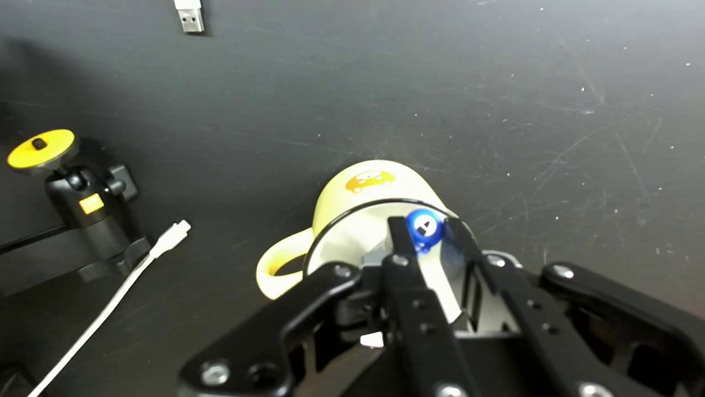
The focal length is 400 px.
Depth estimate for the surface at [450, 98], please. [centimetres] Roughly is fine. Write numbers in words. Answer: Twenty-seven centimetres.
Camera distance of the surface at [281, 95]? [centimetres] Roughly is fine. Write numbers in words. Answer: Twenty-six centimetres.
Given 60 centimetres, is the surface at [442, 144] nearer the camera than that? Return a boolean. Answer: True
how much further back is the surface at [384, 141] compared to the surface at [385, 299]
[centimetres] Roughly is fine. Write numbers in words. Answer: Seventeen centimetres.
